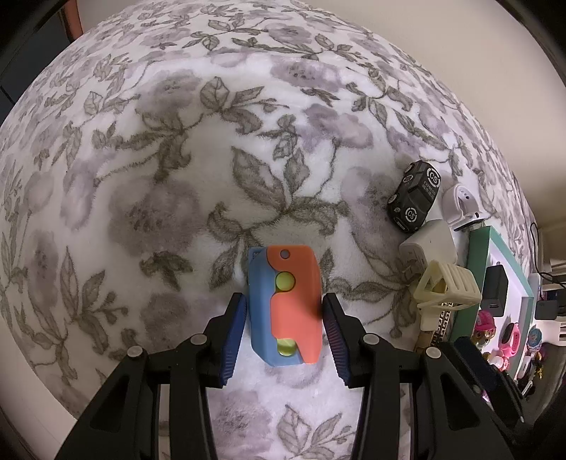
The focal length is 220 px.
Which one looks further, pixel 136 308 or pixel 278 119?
pixel 278 119

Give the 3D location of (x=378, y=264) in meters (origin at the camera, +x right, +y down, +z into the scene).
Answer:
(0.072, 0.016, 0.150)

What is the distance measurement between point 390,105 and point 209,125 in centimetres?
19.0

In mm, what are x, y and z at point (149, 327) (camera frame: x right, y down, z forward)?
(-85, 54, 113)

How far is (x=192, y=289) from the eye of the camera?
0.12 m

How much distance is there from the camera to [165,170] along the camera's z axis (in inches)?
5.11

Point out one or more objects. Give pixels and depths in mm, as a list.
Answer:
- floral blanket (176, 176): 131 mm

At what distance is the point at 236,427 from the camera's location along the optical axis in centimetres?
11.0

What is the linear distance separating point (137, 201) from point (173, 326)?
0.09 metres

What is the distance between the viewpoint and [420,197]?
0.14 meters

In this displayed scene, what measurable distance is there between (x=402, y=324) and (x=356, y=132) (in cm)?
16.8

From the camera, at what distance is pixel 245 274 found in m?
0.13

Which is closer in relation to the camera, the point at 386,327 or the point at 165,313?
the point at 165,313

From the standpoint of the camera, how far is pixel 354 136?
6.49 inches

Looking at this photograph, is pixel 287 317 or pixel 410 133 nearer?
pixel 287 317

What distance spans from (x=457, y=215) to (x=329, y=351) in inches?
6.68

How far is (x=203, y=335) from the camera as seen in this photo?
0.257 ft

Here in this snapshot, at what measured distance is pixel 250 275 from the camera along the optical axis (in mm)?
116
